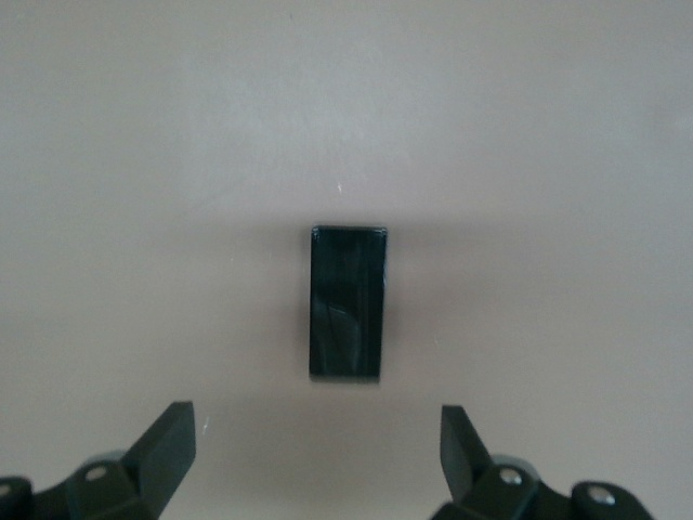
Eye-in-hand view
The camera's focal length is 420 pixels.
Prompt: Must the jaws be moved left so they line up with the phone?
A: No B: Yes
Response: A

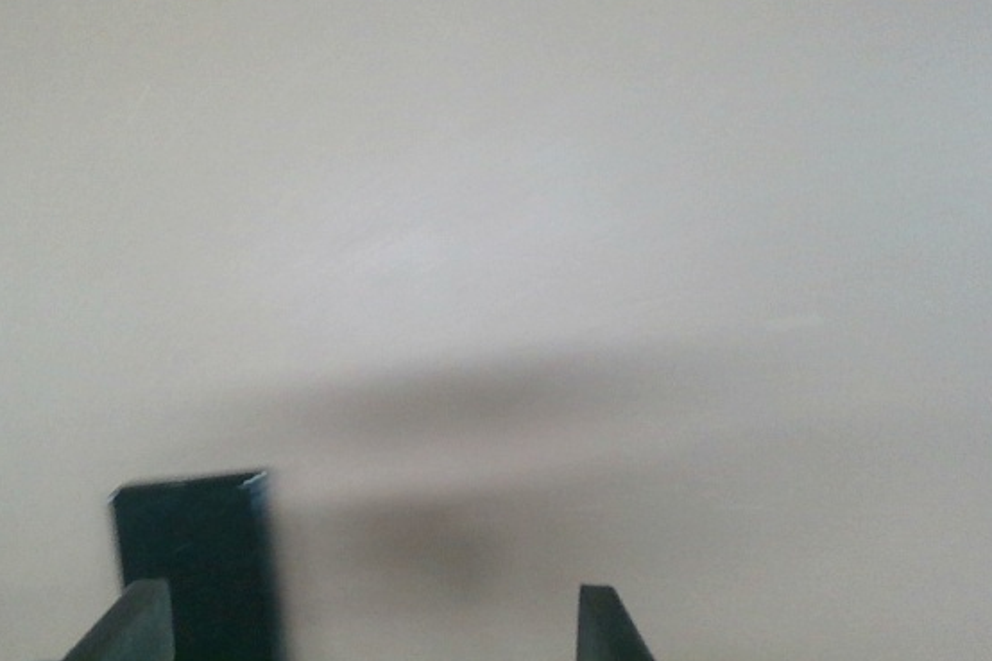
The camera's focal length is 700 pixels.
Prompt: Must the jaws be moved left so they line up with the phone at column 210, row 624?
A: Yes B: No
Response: A

